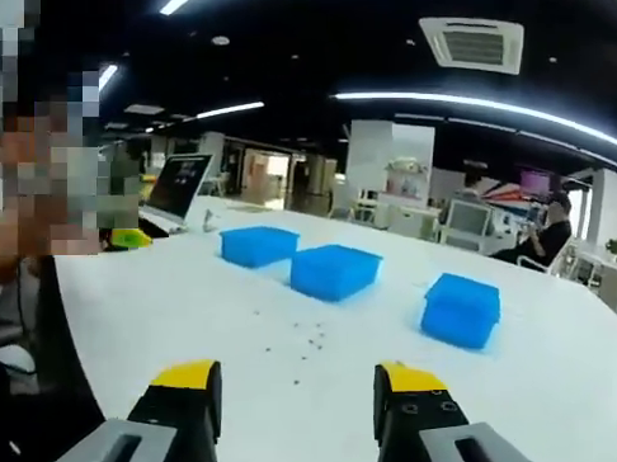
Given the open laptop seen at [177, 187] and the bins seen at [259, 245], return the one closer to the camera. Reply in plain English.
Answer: Looks like the bins.
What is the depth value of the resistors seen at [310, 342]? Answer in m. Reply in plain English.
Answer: 0.309 m, roughly.
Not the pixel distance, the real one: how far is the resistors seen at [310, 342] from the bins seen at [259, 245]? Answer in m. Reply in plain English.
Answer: Around 0.278 m.
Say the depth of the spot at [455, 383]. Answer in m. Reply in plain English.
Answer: I'd say 0.234 m.
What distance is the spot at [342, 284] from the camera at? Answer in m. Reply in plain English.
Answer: 0.428 m, roughly.
